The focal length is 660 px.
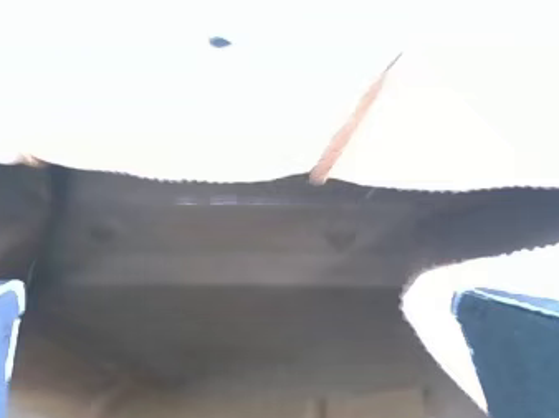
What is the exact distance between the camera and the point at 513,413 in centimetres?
9.2

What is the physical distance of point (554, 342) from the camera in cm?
8.4

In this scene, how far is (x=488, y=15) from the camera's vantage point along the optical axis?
1.669 feet

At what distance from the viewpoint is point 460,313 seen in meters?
0.107

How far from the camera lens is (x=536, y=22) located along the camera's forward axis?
19.38 inches

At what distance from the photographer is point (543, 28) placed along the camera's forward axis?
1.588ft

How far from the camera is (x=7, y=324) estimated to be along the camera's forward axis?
3.67 inches
